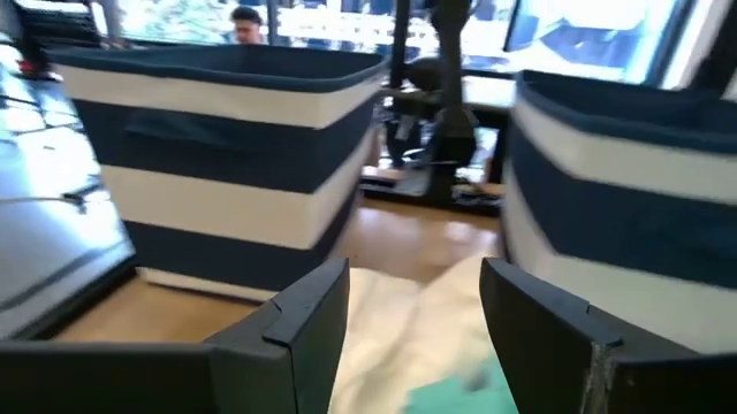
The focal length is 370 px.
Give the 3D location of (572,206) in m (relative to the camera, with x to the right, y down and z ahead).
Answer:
(0.142, -0.003, 0.262)

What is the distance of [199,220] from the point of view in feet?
1.300

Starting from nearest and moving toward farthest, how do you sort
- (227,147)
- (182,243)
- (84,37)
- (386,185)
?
1. (227,147)
2. (182,243)
3. (386,185)
4. (84,37)

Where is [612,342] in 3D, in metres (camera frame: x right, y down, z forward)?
(0.038, 0.021, 0.059)

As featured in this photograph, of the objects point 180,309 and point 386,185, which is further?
point 386,185

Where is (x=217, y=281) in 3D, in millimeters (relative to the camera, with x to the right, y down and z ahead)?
(-184, 84, 442)

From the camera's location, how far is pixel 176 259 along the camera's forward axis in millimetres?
435

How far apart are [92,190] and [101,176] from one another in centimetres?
314.7

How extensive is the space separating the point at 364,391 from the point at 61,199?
11.097 ft

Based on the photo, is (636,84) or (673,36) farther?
(673,36)

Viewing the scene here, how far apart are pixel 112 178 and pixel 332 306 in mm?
408

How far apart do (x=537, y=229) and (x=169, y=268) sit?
409 mm

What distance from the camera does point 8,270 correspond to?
6.487 feet

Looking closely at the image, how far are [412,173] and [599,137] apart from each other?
604 millimetres

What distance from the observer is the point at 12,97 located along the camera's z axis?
396.3 centimetres

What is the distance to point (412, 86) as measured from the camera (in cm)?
115.0

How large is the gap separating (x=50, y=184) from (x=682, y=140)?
12.560 feet

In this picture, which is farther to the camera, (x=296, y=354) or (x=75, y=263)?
(x=75, y=263)

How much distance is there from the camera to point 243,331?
63 millimetres

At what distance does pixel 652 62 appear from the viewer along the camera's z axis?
117.81 inches

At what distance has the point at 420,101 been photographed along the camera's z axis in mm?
1115

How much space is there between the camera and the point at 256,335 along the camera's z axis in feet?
0.204

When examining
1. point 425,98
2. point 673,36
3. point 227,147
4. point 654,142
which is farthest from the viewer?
point 673,36
